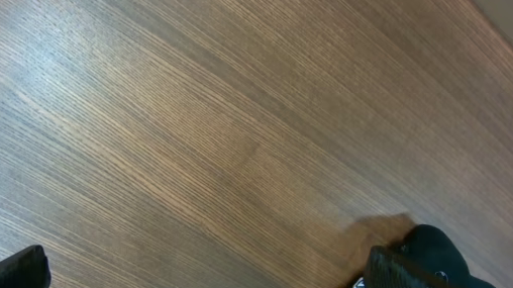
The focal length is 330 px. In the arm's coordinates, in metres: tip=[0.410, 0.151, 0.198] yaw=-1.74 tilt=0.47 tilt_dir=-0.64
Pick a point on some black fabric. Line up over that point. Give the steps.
Black fabric: pixel (425, 247)
Where the gripper would land: (156, 173)
Gap right in the picture ≈ 0.285 m
Gap up in the picture ≈ -0.082 m
Picture right, in the arm's axes = (cos(yaw), sin(yaw)) = (cos(-1.74), sin(-1.74)) = (-0.168, -0.986)
Picture up, in the arm's axes = (-sin(yaw), cos(yaw)) = (0.986, -0.168)
Move = gap right × picture right + gap up × picture up = 0.285 × (-0.168, -0.986) + (-0.082) × (0.986, -0.168) = (-0.129, -0.267) m
New position = tip + move = (0.410, 0.151) + (-0.129, -0.267) = (0.281, -0.116) m
Distance to move = √((-0.129)² + (-0.267)²) = 0.297 m
Lined up already (within 0.02 m)? 0.297 ≥ 0.02, so no
